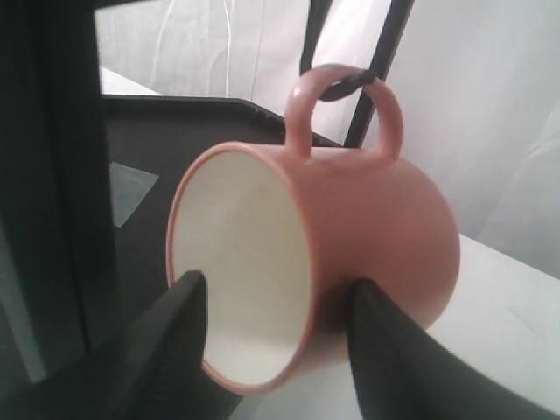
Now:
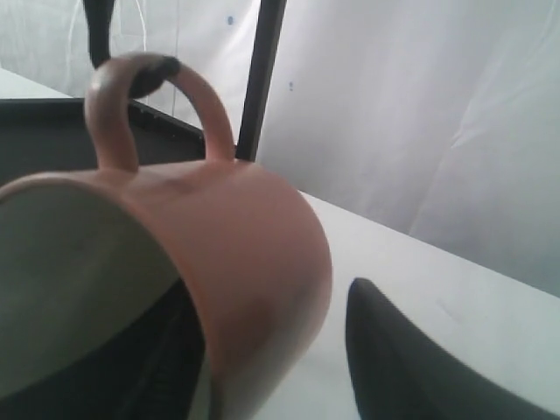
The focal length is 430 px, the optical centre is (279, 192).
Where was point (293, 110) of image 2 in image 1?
hidden
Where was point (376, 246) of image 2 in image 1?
hidden
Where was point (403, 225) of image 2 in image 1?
[471, 232]
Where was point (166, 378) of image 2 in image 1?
on the gripper
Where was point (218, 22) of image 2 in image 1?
[300, 29]
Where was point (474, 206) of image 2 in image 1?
[548, 217]
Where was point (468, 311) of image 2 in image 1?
[540, 318]
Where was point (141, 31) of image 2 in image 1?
[226, 36]
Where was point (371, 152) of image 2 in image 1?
[443, 159]
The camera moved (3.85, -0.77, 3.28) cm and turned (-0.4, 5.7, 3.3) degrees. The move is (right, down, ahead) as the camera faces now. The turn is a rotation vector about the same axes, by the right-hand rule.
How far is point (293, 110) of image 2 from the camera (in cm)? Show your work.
Same point in image 1: hidden, so can't triangulate
Depth by eye ≈ 59.1 cm
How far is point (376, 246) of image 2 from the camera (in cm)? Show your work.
Same point in image 1: hidden, so can't triangulate
Depth by eye ≈ 49.6 cm
